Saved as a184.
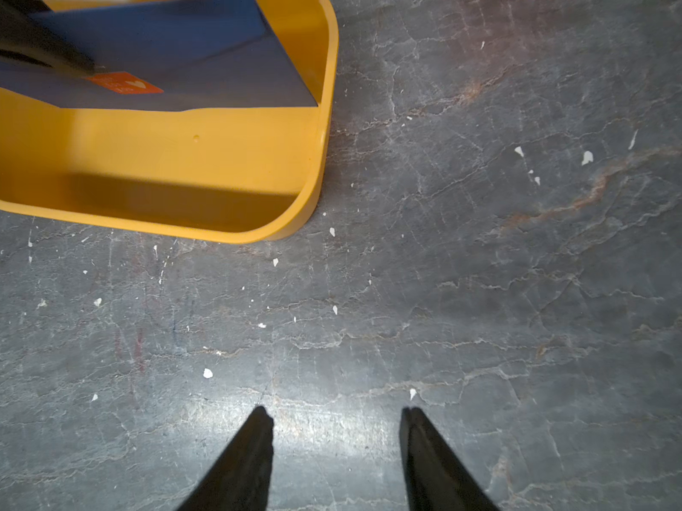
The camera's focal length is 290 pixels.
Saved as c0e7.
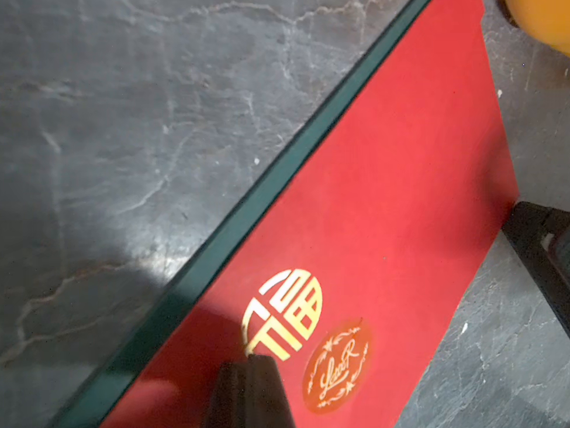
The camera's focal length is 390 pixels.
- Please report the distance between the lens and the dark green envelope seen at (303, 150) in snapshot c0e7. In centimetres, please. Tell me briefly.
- About 9.7 centimetres.
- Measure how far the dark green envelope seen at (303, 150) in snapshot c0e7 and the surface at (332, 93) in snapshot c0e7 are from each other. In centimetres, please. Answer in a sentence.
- It comes to 1.6 centimetres.
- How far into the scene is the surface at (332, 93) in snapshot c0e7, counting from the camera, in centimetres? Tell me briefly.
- Maybe 9.9 centimetres.
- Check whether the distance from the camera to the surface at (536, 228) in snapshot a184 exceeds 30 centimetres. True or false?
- false
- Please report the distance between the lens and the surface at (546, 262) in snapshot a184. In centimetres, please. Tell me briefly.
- 20.8 centimetres, roughly.
